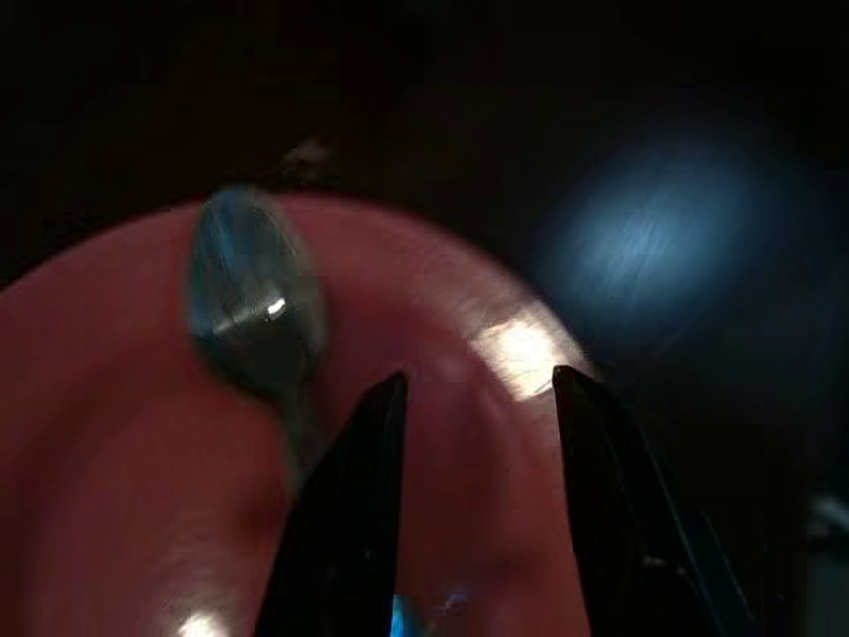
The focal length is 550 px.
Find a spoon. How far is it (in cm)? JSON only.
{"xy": [258, 321], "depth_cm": 15.1}
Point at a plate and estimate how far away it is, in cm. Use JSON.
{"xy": [146, 498], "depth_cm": 14.9}
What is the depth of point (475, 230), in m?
0.203
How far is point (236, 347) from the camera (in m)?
0.150
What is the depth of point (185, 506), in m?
0.150
